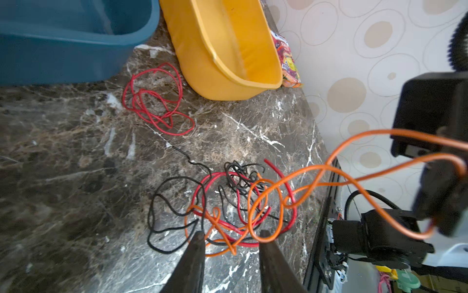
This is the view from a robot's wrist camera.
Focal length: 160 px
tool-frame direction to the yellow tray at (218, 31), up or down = up
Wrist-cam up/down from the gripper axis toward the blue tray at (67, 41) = up
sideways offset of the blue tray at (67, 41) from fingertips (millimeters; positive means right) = -78
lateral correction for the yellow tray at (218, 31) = left
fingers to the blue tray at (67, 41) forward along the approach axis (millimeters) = 32
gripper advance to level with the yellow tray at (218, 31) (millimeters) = 270
